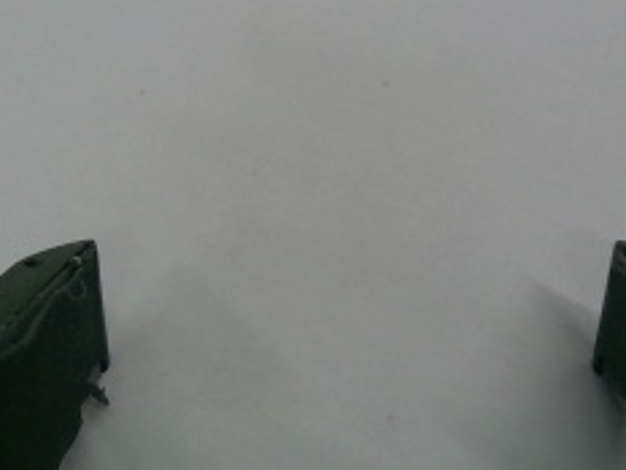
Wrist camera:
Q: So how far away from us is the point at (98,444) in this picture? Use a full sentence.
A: The z-distance from the camera to the point at (98,444) is 3.8 inches.
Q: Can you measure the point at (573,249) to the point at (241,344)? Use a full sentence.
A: The direct distance between the point at (573,249) and the point at (241,344) works out to 2.6 inches.
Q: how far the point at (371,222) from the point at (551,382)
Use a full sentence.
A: Going straight from the point at (371,222) to the point at (551,382) covers 1.7 inches.
